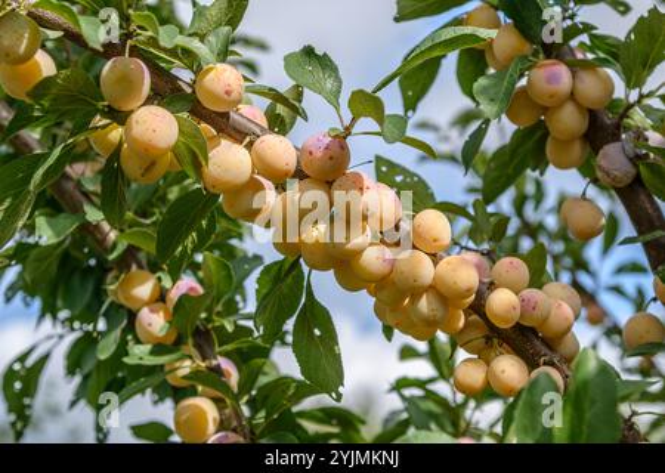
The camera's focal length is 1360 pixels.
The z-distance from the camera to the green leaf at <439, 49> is 72.9 cm.
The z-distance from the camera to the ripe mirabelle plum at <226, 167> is 71.8 cm.
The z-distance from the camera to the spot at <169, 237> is 78.5 cm.
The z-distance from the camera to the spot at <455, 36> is 72.2 cm.
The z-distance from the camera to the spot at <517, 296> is 78.8 cm.
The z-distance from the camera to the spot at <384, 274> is 73.3 cm.
